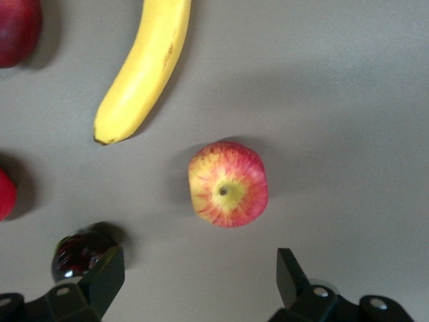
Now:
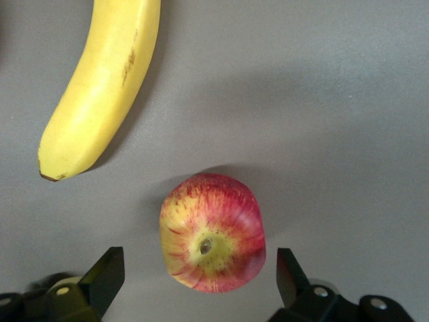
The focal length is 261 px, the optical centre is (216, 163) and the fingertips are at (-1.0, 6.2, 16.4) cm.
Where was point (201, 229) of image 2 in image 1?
[221, 177]
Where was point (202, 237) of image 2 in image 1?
[221, 184]
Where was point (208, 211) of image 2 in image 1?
[226, 164]
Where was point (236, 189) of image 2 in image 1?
[246, 150]
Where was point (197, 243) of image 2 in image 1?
[217, 188]
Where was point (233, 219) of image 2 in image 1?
[245, 169]
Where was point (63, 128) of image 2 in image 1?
[116, 102]
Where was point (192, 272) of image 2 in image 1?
[213, 210]
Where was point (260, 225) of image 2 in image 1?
[264, 176]
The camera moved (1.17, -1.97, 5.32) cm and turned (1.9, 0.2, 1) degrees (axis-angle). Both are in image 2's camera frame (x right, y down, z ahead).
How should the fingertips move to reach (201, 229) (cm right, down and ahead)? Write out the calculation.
Same point in image 1: (221, 177)
Lens distortion: small
With the camera's turn undone = (221, 177) rotated by (-1.9, -0.2, -1) degrees = (220, 186)
Shift in y = 186 - 229 = -43 px
Pixels from centre = 186 - 163 = 23 px
Depth = (focal length * move down - pixels from centre * move ahead) / shift = (261 * (-1.97) - 23 * 5.32) / (-43) = (-514.17 - 122.36) / (-43) = -636.53 / (-43) = 14.8 cm
Right of the camera = (x - centre x) * depth / focal length = (201 - 216) * 14.8 / 261 = -0.9 cm
Down from the camera = (y - centre y) * depth / focal length = (229 - 163) * 14.8 / 261 = 3.7 cm
Offset = (right, down, depth) - fingertips = (-0.9, 3.7, 14.8) - (-1.0, 6.2, 16.4) = (0.1, -2.5, -1.6) cm
Between the fingers? no
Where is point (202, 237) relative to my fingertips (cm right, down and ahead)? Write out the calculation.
Same point in image 1: (221, 184)
Lens distortion: small
With the camera's turn undone = (221, 184) rotated by (-1.9, -0.2, -1) degrees = (221, 193)
Shift in y = 193 - 237 = -44 px
Pixels from centre = 193 - 163 = 30 px
Depth = (focal length * move down - pixels from centre * move ahead) / shift = (261 * (-1.97) - 30 * 5.32) / (-44) = (-514.17 - 159.6) / (-44) = -673.77 / (-44) = 15.3 cm
Right of the camera = (x - centre x) * depth / focal length = (202 - 216) * 15.3 / 261 = -0.8 cm
Down from the camera = (y - centre y) * depth / focal length = (237 - 163) * 15.3 / 261 = 4.3 cm
Offset = (right, down, depth) - fingertips = (-0.8, 4.3, 15.3) - (-1.0, 6.2, 16.4) = (0.2, -1.9, -1.1) cm
Between the fingers? no
